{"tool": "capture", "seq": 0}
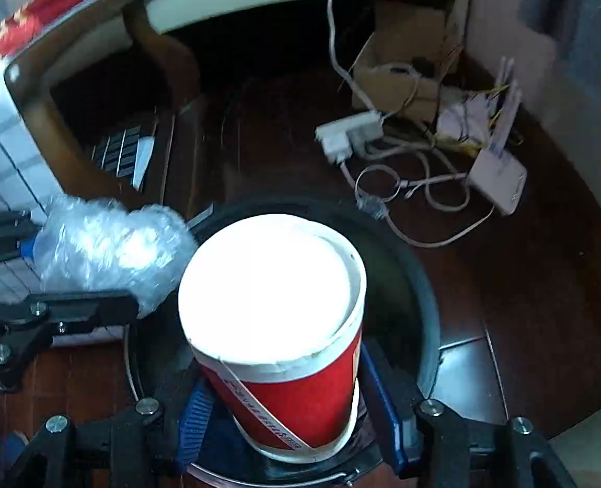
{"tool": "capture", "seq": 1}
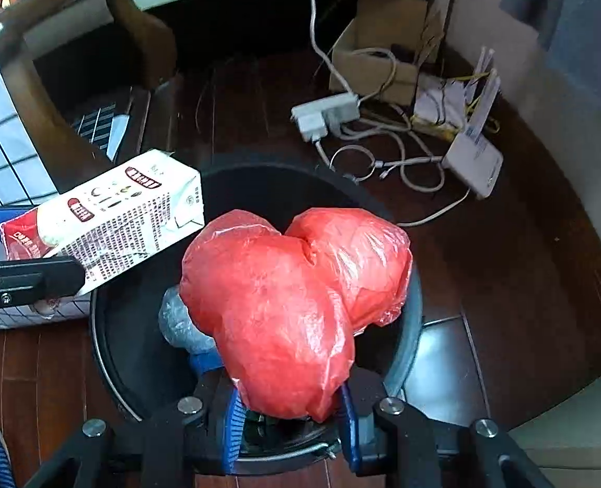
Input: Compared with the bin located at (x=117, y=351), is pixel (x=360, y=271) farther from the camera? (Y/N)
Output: N.
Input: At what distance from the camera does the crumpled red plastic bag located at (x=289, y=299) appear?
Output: 8.9 cm.
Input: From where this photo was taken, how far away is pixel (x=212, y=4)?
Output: 60.7 cm.
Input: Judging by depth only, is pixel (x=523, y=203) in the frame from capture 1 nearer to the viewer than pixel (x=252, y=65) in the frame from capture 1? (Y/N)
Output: Y.
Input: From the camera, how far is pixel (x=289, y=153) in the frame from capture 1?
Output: 60.9 cm.
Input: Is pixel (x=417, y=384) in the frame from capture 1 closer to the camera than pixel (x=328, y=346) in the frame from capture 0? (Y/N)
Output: N.
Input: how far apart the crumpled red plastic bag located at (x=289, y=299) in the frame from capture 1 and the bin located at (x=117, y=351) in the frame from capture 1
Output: 18.5 cm.
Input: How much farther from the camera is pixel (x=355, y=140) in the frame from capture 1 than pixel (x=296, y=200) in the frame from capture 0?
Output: 33.4 cm.
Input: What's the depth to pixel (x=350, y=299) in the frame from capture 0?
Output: 8.1 cm.
